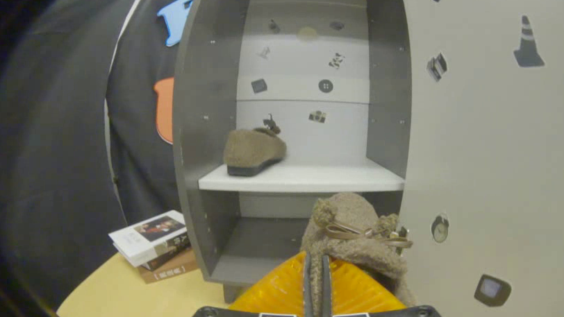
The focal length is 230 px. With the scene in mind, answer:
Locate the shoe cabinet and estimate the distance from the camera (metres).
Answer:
[196,121], 0.342 metres

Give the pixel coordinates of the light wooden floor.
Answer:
(140, 315)

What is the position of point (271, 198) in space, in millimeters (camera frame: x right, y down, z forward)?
(-27, 116, 580)

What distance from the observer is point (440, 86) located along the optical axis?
0.210 metres

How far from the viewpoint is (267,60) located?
1.785ft

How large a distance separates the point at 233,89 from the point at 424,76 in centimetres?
41.9

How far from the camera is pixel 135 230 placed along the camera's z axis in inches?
20.09

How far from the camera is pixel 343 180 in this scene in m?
0.349

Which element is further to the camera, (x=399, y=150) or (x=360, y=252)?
(x=399, y=150)

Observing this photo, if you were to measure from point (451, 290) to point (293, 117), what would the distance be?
20.53 inches

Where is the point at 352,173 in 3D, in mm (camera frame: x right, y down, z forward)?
(126, 31, 394)

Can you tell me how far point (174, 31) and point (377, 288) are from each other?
3.466ft

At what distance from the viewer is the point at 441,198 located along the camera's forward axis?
0.210 metres

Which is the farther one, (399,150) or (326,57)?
(326,57)

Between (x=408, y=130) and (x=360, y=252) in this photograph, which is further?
(x=408, y=130)

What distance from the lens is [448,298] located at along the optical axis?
6.06 inches

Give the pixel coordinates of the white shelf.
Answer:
[307, 178]

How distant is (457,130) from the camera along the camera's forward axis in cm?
18.6

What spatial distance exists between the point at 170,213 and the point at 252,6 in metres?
0.753

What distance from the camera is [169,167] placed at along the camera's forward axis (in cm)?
77.4
